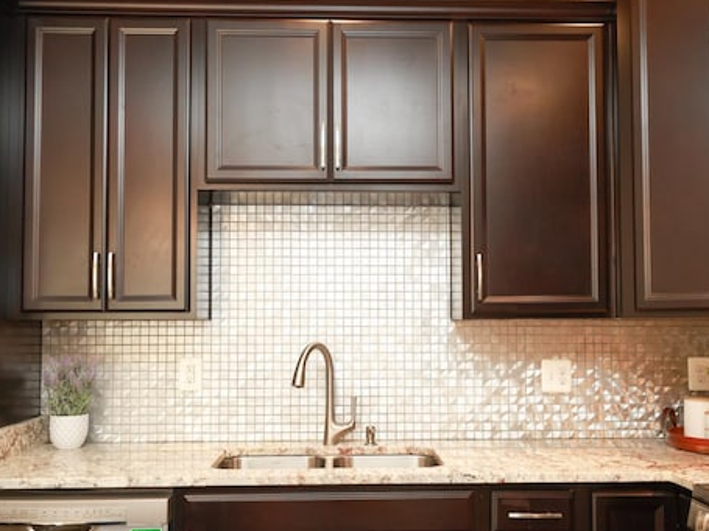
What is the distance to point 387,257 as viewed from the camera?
2.69 metres

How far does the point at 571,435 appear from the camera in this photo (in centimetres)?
266

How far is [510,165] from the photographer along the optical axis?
7.87 ft

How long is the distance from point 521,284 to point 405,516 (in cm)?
85

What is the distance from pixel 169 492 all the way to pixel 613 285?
1.56 meters

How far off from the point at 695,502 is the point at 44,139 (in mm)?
2248

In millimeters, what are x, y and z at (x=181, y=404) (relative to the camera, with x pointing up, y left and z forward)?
(-519, 647, 2653)

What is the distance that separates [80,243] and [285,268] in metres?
0.73

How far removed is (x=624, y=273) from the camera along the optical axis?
234 centimetres

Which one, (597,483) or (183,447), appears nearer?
(597,483)

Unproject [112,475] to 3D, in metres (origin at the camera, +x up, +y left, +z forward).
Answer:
(-0.61, 0.70, 2.05)

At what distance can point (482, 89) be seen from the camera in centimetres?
243

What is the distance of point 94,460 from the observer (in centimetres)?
230

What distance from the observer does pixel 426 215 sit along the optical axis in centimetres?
271

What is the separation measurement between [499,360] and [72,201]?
1618mm

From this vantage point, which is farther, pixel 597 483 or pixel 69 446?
pixel 69 446

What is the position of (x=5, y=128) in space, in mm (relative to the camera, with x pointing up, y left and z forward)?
(447, 1140, 2358)

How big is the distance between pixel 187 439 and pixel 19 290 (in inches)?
31.5

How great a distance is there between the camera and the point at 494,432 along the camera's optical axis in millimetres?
2657

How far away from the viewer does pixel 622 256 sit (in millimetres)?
2351
